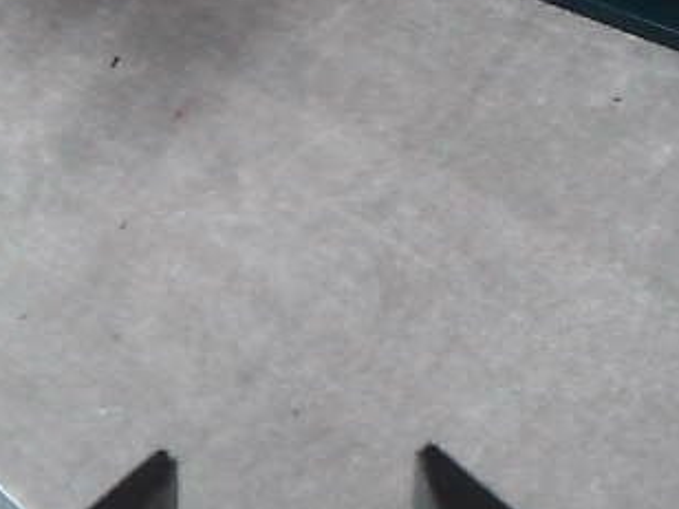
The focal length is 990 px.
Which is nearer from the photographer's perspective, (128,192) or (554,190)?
(554,190)

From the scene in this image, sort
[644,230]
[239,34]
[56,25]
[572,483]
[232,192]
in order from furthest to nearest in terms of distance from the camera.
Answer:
[56,25] → [239,34] → [232,192] → [644,230] → [572,483]

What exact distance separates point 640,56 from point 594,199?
5.6 centimetres

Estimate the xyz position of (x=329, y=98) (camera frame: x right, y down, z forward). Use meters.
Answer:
(-0.004, -0.058, 0.366)

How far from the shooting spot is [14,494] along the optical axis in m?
0.336

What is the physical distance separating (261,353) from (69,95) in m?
0.148

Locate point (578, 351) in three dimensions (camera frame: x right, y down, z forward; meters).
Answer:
(0.072, 0.029, 0.305)

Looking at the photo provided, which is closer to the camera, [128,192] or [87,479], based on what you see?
[87,479]

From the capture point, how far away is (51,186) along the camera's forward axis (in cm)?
38.6

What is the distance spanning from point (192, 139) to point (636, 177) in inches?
6.32

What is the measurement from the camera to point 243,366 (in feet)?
1.087

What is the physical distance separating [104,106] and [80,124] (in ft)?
0.039

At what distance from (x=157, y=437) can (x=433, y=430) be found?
0.093 meters

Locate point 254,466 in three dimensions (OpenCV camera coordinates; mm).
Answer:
(-27, 68, 317)

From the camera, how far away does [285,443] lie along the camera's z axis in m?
0.317

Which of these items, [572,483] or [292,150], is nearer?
[572,483]

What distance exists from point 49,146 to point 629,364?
23.5 centimetres

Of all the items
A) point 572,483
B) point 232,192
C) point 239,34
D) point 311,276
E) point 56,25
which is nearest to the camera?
point 572,483

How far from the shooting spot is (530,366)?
1.006 ft

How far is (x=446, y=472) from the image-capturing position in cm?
11.4

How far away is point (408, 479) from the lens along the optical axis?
0.993 ft

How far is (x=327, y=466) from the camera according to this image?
0.311 meters

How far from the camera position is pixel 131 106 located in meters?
0.391
